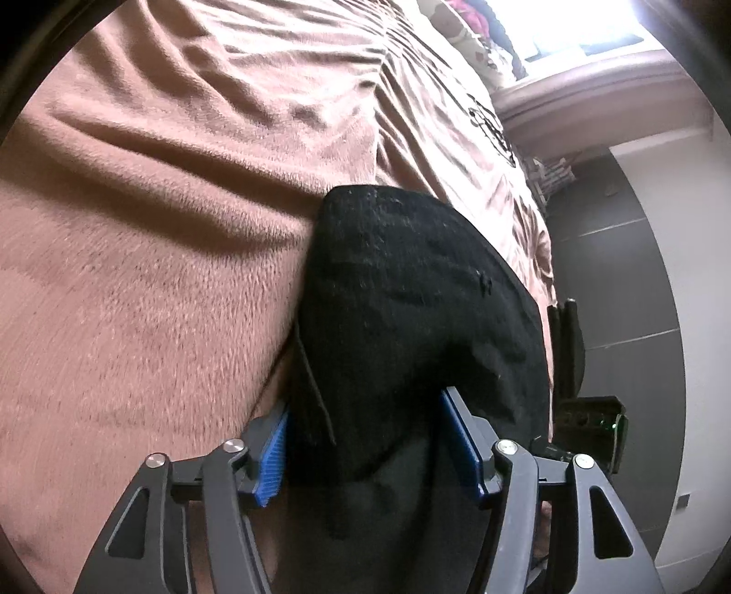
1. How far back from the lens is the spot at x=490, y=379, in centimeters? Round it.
12 centimeters from the camera.
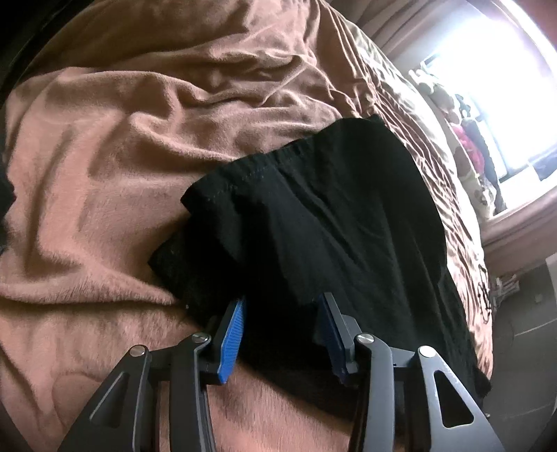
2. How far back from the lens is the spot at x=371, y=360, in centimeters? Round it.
6 centimeters from the camera.
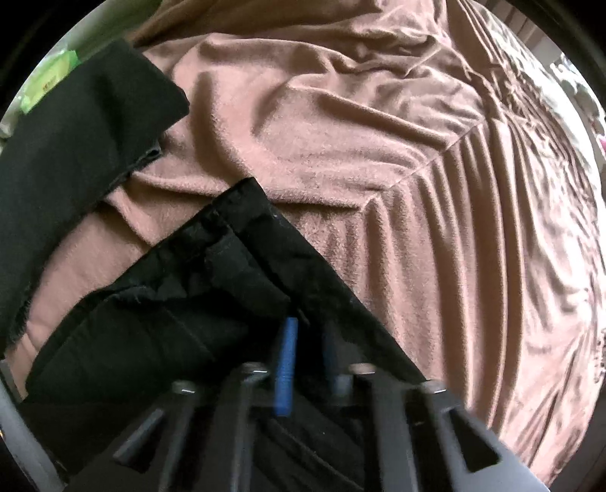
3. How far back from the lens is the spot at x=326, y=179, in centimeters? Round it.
13 centimeters from the camera.
